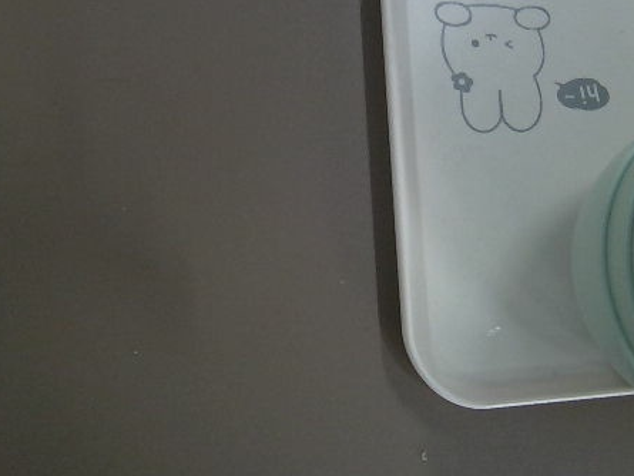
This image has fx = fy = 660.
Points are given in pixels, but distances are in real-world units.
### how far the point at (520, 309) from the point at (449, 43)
Approx. 12.7 centimeters

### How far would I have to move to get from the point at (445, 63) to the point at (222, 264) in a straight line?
Approx. 13.7 centimeters

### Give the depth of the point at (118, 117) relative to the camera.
Approx. 27.1 centimeters

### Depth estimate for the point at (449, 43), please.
Approx. 30.4 centimeters

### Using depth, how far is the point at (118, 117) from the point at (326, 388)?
Approx. 14.1 centimeters

